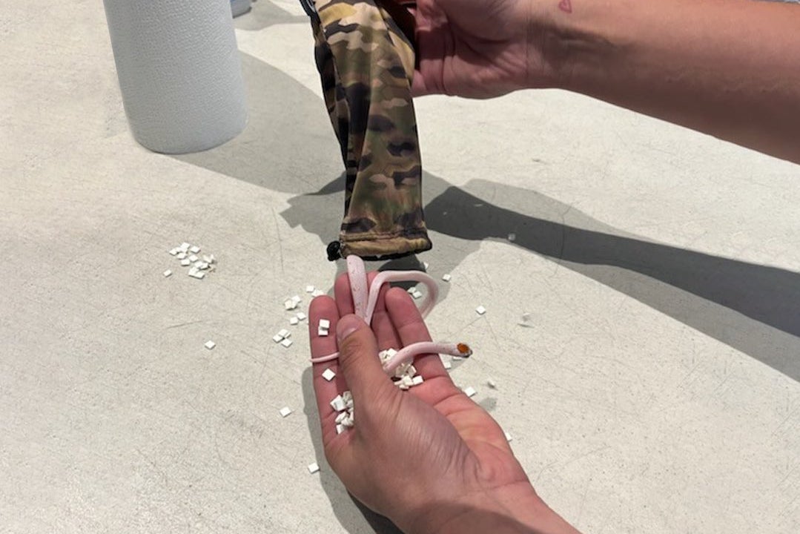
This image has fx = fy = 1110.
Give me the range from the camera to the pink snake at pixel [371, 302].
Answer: The camera is 906 millimetres from the pink snake at pixel [371, 302].
